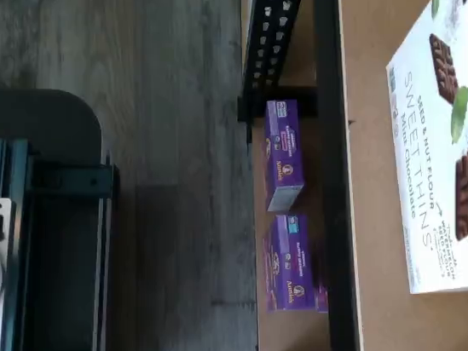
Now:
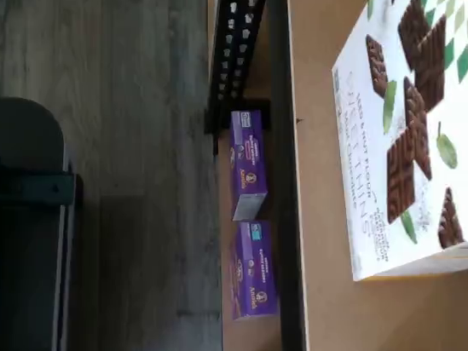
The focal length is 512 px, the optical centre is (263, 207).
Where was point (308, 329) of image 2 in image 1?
[362, 343]
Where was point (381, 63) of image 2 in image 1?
[449, 66]
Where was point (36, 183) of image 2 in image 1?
[75, 177]
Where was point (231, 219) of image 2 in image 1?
[266, 209]
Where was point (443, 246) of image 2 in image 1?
out of view
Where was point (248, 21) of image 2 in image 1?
[286, 8]
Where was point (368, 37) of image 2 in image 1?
[433, 36]
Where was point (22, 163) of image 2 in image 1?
[61, 156]
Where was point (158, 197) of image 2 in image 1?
[192, 186]
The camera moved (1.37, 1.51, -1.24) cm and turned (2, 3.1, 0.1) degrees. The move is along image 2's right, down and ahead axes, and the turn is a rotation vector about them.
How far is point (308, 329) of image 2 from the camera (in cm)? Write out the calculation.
In image 1: (362, 343)
Lens distortion: small
Without the rotation = (362, 343) rotated by (-2, -3.1, -0.1) degrees = (335, 361)
Disparity in y = 361 - 329 = 32 px
Pixels from centre = 361 - 207 = 154 px
Depth = (focal length × move down - pixels from centre × move ahead) / disparity = (512 × 1.51 - 154 × (-1.24)) / 32 = (773.12 - (-190.96)) / 32 = 964.08 / 32 = 30.1 cm
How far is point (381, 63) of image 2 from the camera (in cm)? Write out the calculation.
In image 1: (449, 66)
Lens distortion: small
Without the rotation = (449, 66) rotated by (-2, -3.1, -0.1) degrees = (417, 87)
Disparity in x = 417 - 381 = 36 px
Pixels from centre = 417 - 263 = 154 px
Depth = (focal length × move right - pixels from centre × move ahead) / disparity = (512 × 1.37 - 154 × (-1.24)) / 36 = (701.44 - (-190.96)) / 36 = 892.4 / 36 = 24.8 cm
